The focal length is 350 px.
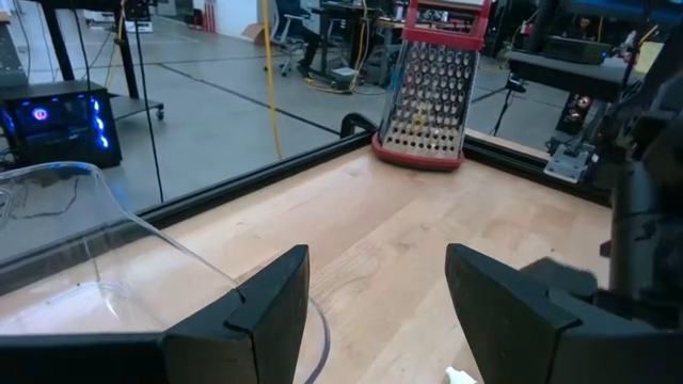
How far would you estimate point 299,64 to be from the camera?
4.731 metres

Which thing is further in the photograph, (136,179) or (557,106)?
(557,106)

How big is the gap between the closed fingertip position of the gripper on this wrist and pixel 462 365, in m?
0.204

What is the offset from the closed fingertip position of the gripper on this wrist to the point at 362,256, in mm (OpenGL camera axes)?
(9, -44, -251)

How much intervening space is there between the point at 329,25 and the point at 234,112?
1910 mm

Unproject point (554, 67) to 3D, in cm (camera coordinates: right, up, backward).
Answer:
(56.2, 34.2, -91.6)

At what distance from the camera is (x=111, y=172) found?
209.5cm

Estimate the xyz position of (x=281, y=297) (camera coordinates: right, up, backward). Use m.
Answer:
(-0.014, -0.022, -0.075)

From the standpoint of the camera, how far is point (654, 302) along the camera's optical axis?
0.208m

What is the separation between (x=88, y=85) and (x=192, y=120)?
38.80 inches

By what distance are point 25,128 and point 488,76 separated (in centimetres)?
482.1

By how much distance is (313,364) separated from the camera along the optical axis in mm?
250

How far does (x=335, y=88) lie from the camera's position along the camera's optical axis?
4396 millimetres

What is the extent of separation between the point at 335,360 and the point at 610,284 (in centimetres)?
20.0

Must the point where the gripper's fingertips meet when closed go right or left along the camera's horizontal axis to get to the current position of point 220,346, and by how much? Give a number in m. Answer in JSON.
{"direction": "left", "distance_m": 0.028}

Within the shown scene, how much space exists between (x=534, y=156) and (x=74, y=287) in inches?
26.70

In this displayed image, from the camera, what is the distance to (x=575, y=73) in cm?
86.6

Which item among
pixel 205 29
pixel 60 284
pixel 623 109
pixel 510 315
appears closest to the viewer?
pixel 510 315

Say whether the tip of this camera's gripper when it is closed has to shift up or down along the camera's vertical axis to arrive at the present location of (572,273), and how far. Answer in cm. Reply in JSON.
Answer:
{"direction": "down", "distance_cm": 3.0}

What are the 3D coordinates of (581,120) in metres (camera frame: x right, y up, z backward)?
(2.378, 0.760, -3.442)

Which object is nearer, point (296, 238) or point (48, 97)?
point (296, 238)

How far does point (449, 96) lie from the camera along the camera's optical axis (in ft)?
1.686

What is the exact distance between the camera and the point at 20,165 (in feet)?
6.261

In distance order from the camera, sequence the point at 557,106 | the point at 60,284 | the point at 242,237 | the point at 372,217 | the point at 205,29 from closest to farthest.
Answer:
1. the point at 60,284
2. the point at 242,237
3. the point at 372,217
4. the point at 557,106
5. the point at 205,29

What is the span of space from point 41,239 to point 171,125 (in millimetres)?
2896

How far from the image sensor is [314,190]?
0.472 metres
